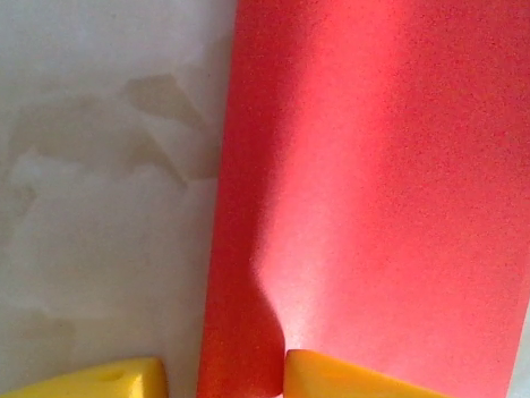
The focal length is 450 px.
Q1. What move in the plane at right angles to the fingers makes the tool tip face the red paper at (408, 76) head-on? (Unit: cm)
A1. 3.9 cm to the right and 5.6 cm up

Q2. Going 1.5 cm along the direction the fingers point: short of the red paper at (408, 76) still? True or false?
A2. true

